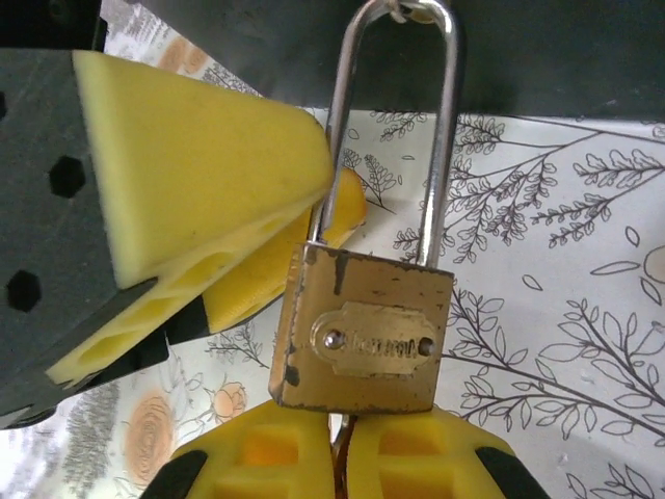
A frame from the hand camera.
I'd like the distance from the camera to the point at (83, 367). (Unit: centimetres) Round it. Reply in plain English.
Estimated at 7 cm.
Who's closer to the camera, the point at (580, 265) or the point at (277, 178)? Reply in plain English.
The point at (277, 178) is nearer the lens.
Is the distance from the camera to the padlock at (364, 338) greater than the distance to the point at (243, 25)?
no
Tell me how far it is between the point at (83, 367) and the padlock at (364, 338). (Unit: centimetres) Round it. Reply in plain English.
Estimated: 5 cm.
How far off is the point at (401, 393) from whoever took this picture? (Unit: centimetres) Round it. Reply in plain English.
I'd estimate 7 cm.
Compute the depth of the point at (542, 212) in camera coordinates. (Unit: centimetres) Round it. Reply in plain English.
11 cm from the camera.
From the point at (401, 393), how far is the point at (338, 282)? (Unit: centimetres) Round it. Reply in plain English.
About 2 cm apart.
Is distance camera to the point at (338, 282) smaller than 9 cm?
yes
